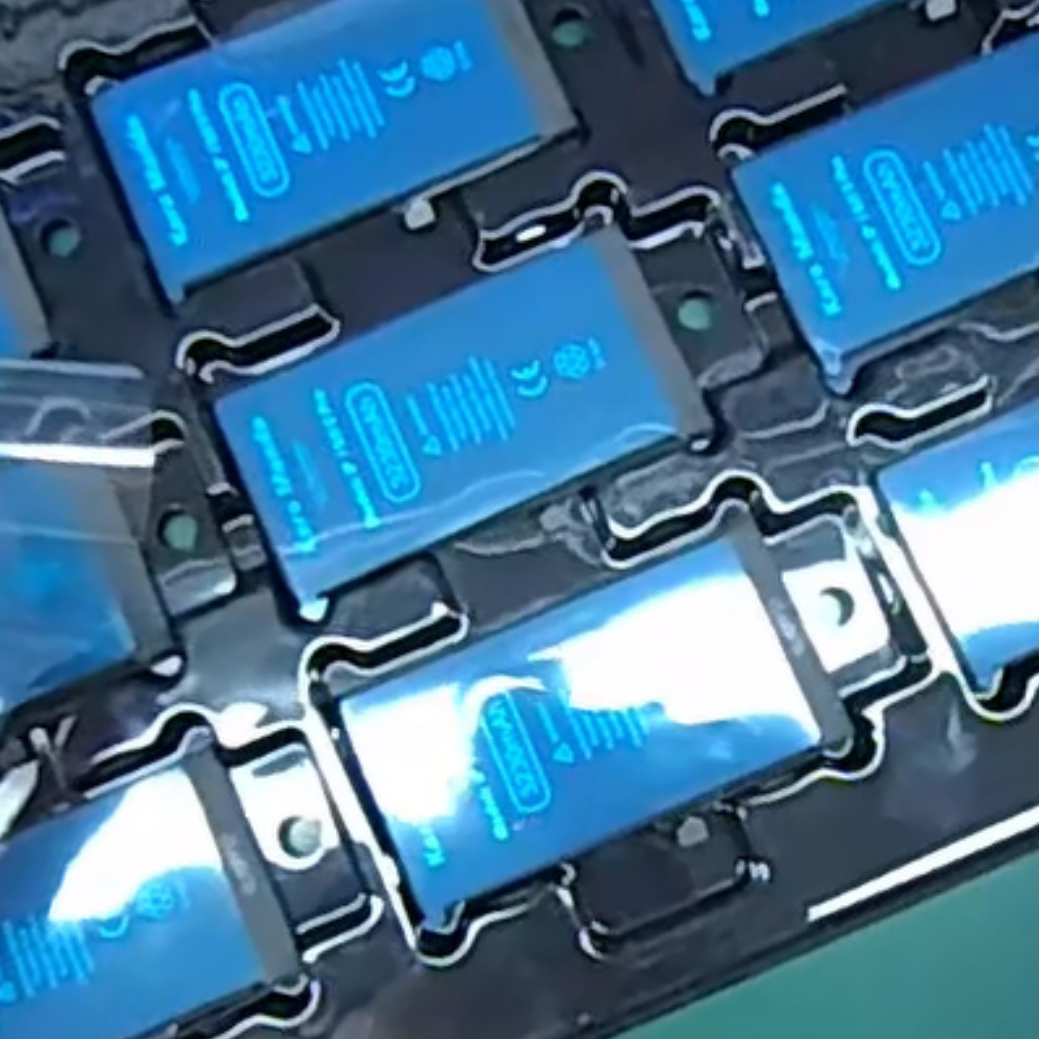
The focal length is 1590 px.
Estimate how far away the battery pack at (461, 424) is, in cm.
30.0
